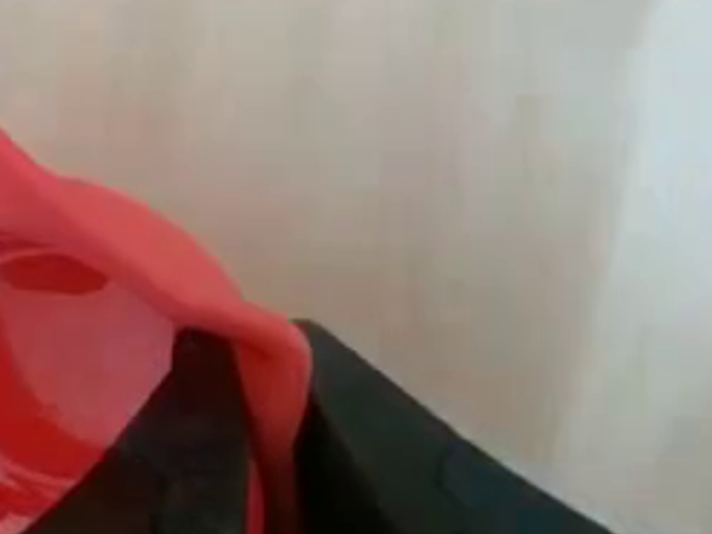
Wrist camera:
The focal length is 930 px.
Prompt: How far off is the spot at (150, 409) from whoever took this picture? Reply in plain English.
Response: The depth is 8.0 cm.

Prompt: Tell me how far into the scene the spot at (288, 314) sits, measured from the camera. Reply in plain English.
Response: Its depth is about 14.2 cm.

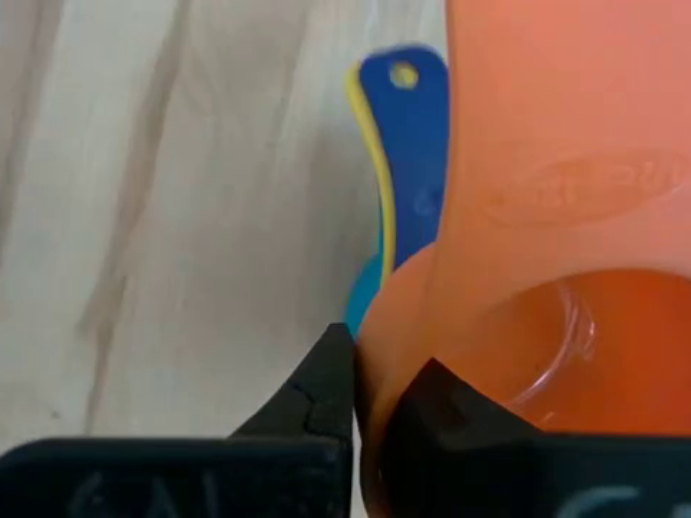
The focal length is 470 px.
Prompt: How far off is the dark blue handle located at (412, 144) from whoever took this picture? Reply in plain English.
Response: The depth is 14.3 cm.

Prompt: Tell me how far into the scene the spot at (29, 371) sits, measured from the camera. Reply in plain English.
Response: Its depth is about 17.0 cm.

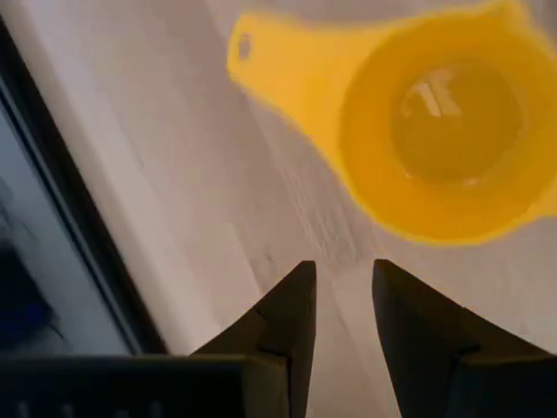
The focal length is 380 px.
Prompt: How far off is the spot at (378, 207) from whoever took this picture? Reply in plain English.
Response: The depth is 14.1 cm.

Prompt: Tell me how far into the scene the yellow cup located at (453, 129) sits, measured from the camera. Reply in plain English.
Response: Its depth is about 15.8 cm.

